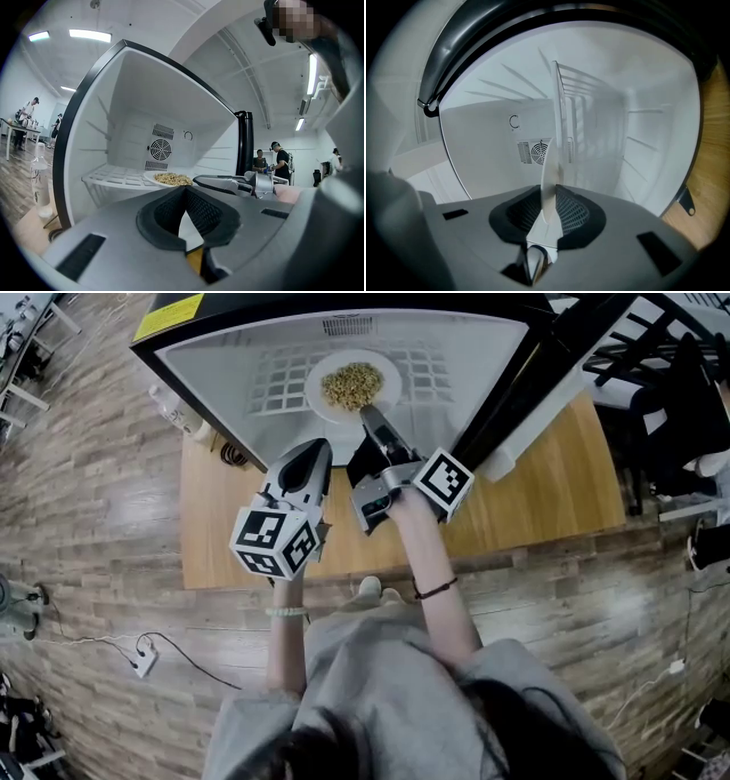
Q: Quick one: the point at x=513, y=181 or the point at x=578, y=146, which is farther out from the camera?
A: the point at x=578, y=146
B: the point at x=513, y=181
A: B
Q: Quick one: the point at x=601, y=190 or the point at x=490, y=191, which is farther out from the camera?
A: the point at x=490, y=191
B: the point at x=601, y=190
A: B
Q: Quick one: the point at x=516, y=123 or the point at x=595, y=141, which is farther out from the camera?
A: the point at x=595, y=141
B: the point at x=516, y=123
A: B
Q: Depth estimate for the point at x=527, y=171, please.
A: 336 mm
B: 584 mm
A: A
